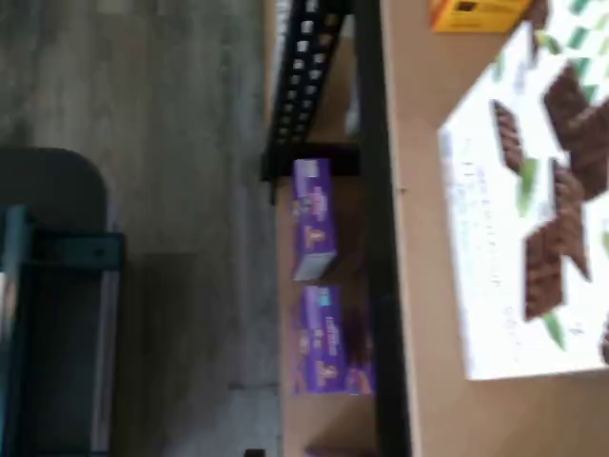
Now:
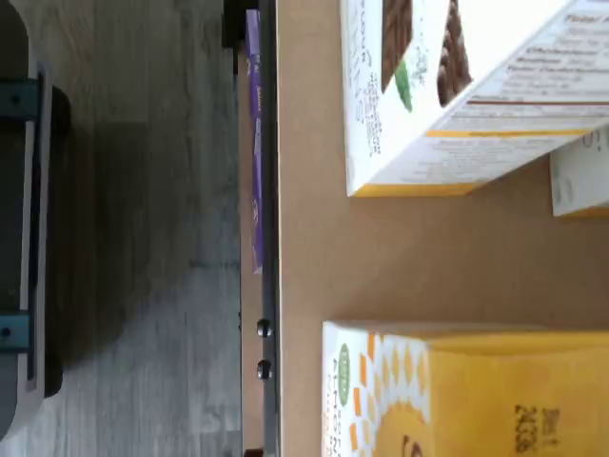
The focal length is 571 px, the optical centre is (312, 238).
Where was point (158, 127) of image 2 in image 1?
[201, 255]
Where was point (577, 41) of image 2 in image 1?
out of view
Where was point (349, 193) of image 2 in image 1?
[471, 378]
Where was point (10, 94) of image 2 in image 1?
[94, 245]
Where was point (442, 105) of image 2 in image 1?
[605, 363]
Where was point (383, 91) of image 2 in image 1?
[525, 322]
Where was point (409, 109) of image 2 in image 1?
[563, 350]
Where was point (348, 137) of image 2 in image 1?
[469, 332]
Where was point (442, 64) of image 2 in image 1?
[605, 337]
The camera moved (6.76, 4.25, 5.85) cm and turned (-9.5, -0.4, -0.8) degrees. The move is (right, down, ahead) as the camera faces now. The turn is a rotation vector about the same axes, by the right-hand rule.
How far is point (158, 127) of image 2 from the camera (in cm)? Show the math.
Same point in image 1: (201, 255)
Lens distortion: small
Without the rotation = (201, 255) rotated by (9.5, 0.4, 0.8) degrees = (205, 158)
Shift in x = 205 - 158 = 47 px
Pixels from centre = 205 - 312 = -107 px
Depth = (focal length * move right - pixels from centre * move ahead) / shift = (571 * 6.76 - (-107) * 5.85) / 47 = (3859.96 - (-625.95)) / 47 = 4485.91 / 47 = 95.4 cm
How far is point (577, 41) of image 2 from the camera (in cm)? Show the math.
Same point in image 1: out of view, so can't triangulate
Depth by eye: about 10.3 cm
